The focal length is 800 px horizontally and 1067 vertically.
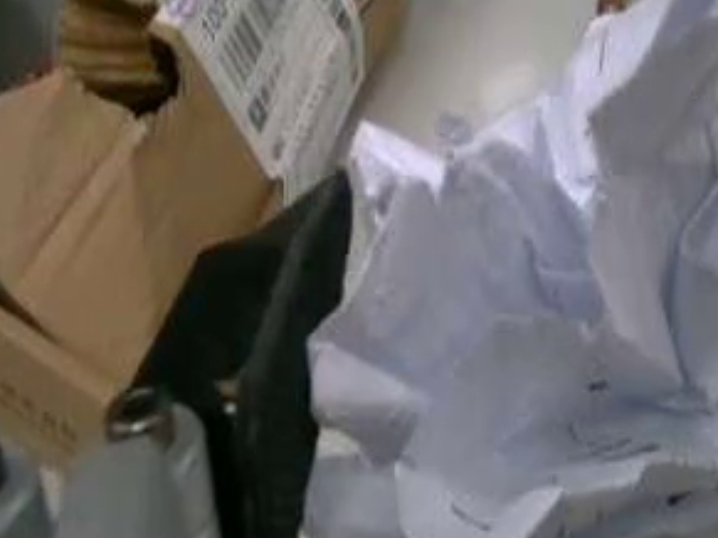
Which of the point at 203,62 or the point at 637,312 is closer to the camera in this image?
the point at 637,312

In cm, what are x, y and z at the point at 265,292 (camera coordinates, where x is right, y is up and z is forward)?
(-1.1, -0.2, 10.5)

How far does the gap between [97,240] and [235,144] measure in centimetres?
4.7

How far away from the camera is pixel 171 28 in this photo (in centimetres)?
22.5

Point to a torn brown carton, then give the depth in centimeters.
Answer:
[127, 151], 21.2 centimeters

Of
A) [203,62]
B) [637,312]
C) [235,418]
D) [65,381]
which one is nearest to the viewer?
[235,418]

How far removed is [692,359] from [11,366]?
0.516 ft

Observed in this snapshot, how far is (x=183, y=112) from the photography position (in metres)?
0.224

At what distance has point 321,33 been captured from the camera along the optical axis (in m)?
0.278

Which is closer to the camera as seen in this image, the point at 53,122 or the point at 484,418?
the point at 484,418

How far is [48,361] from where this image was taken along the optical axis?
0.641ft

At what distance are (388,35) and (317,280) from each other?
0.755ft

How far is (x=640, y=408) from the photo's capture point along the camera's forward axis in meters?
0.125

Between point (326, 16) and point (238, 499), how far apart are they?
21.1 cm

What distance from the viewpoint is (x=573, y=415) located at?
0.125 metres

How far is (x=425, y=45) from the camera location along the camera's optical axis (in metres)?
0.322

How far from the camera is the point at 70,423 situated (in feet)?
0.672

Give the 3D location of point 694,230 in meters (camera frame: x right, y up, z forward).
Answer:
(0.052, 0.004, 0.118)
